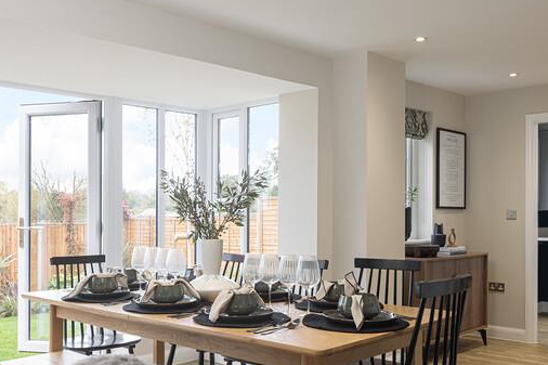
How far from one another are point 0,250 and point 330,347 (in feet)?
19.5

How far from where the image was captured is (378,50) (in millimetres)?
4760

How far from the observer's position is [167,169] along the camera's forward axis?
5.63 metres

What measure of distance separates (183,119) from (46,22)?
261cm

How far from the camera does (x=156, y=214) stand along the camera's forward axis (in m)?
5.53

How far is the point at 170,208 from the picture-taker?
5571mm

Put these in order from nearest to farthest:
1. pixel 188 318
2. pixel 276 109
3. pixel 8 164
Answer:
pixel 188 318 < pixel 276 109 < pixel 8 164

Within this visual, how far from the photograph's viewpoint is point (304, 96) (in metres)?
4.85

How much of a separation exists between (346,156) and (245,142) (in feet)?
3.74

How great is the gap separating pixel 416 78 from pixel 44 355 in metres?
4.12

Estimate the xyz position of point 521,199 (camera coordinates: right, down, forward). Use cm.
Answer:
(249, 18, 616)

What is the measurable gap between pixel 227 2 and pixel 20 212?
2.45 metres

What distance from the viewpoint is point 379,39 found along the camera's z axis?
4.48 meters

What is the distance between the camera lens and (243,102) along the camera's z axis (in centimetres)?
548

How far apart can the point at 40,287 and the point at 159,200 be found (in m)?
1.32

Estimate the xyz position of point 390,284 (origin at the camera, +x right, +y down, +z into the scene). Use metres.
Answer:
(0.93, 0.82, 4.82)

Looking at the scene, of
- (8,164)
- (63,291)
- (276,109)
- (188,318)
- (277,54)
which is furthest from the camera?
(8,164)

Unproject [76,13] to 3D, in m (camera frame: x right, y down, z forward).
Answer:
(-1.10, -0.93, 3.37)

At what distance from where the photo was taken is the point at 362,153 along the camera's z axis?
15.5ft

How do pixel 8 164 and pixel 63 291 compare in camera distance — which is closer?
pixel 63 291

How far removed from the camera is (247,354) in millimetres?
2256

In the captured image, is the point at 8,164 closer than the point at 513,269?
No

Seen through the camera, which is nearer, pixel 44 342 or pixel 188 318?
pixel 188 318
